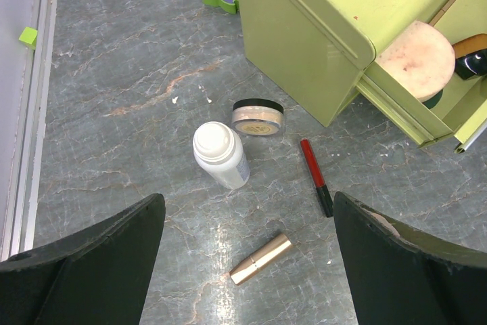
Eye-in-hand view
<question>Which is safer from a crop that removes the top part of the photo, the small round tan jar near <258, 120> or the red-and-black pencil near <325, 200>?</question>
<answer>the red-and-black pencil</answer>
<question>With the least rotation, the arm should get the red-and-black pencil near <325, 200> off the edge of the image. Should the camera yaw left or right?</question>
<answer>left</answer>
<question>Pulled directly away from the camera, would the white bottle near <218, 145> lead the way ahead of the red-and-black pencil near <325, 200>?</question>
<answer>no</answer>
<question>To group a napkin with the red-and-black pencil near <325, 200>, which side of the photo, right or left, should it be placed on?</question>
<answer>right</answer>
